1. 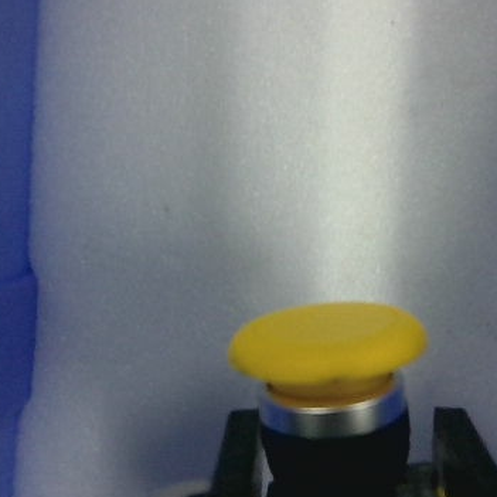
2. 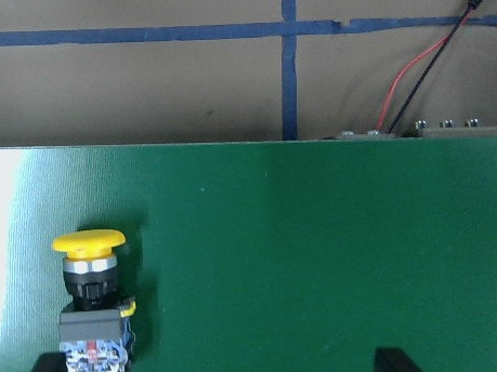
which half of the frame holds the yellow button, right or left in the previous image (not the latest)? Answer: right
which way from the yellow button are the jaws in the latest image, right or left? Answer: right
